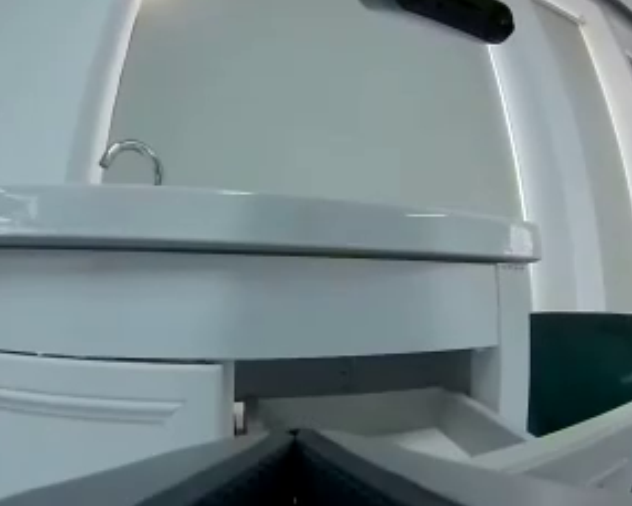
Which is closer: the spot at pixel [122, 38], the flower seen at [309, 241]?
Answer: Can't see any flower.
Is there a faucet in view? Write 1 for yes and 0 for no.
Answer: 1
Locate the white vanity with one point.
Answer: [140, 222]
